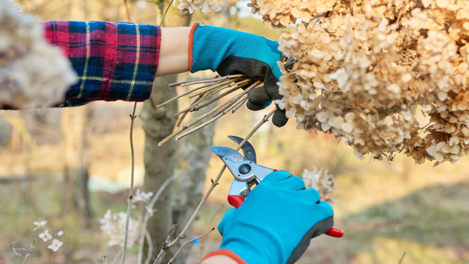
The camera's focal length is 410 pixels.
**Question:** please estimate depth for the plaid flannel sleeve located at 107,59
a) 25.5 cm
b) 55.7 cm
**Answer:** b)

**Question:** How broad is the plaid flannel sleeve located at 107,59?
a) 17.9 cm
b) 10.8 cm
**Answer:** b)

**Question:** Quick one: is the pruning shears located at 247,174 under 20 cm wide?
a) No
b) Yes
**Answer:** b)

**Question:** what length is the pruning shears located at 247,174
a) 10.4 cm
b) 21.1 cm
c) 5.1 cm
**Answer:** b)

